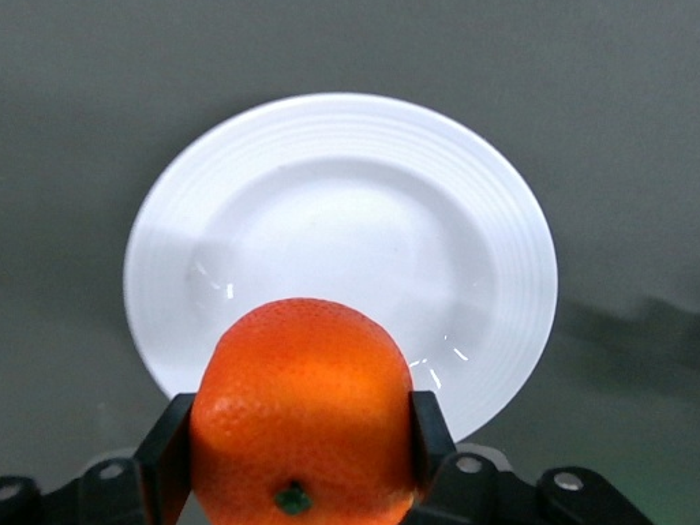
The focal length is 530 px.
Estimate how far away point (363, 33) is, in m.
0.251
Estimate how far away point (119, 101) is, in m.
0.262
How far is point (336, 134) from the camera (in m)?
0.241
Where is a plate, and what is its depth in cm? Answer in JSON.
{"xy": [365, 202], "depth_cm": 27.5}
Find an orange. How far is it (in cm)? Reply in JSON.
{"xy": [300, 424], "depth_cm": 13.2}
